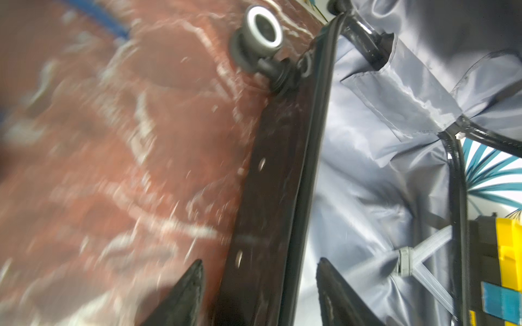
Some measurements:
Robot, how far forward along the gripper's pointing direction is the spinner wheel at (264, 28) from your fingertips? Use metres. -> 0.220m
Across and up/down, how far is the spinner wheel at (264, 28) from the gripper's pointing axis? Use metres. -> 0.005m right; 0.126m up
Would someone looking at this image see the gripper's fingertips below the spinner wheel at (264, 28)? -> yes
